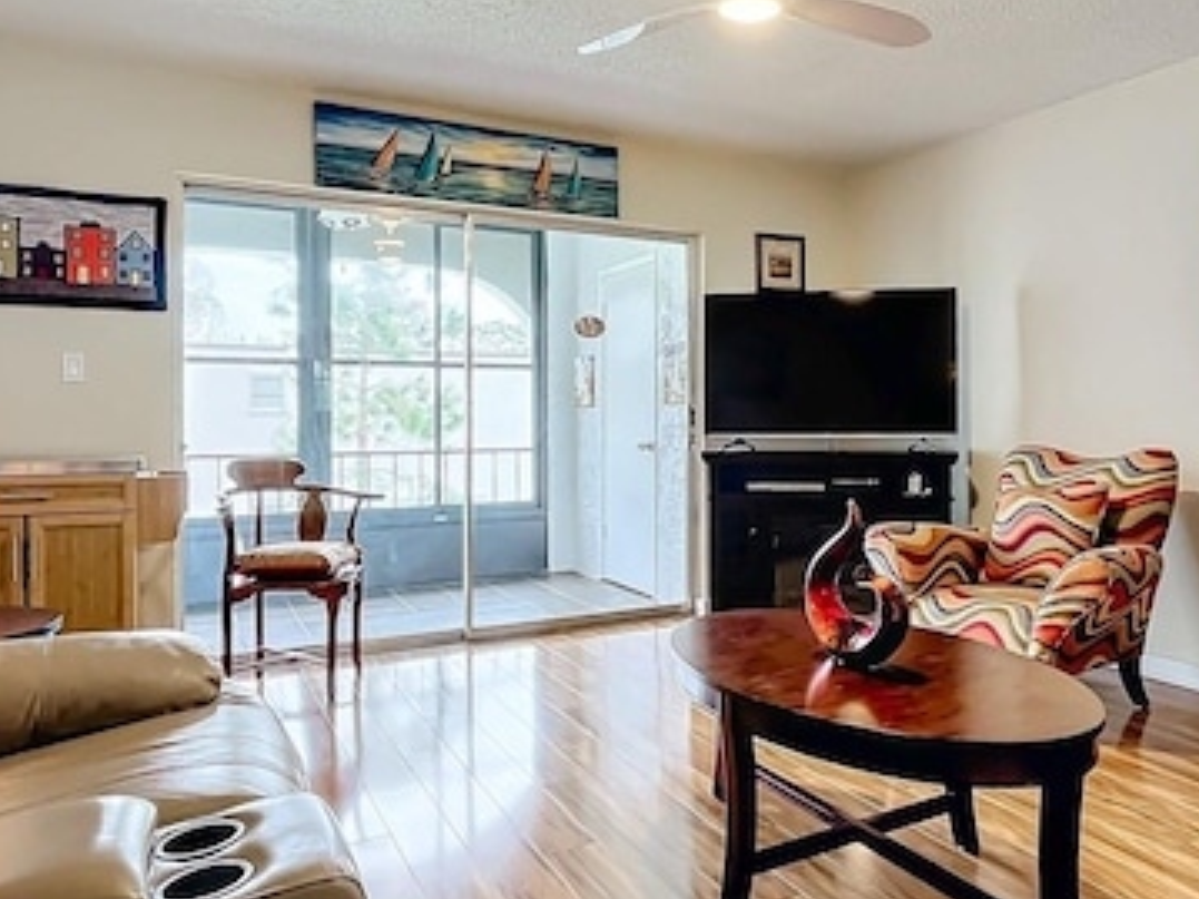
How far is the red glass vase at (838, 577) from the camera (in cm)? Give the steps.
Edge pixels: (848, 501), (866, 672)
True span ≈ 39.5 cm
Span in the image = √((866 - 848)² + (672 - 501)²) = 172 px
Focal length ≈ 1030 px
Depth = focal length · true span / span in the image = 1030 · 39.5 / 172 = 236.5 cm
